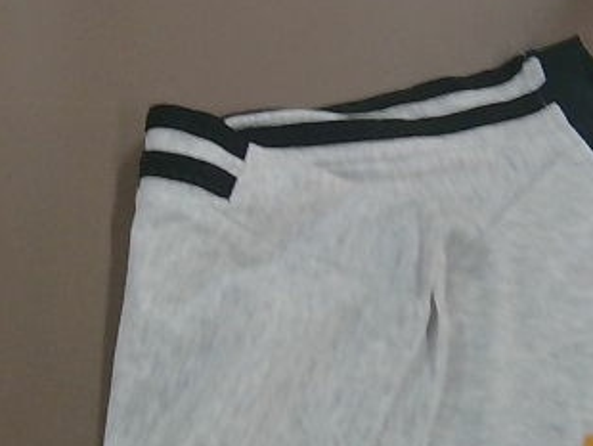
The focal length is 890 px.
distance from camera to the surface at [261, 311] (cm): 33.2
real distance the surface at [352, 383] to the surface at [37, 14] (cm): 21.0
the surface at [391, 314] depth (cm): 33.9
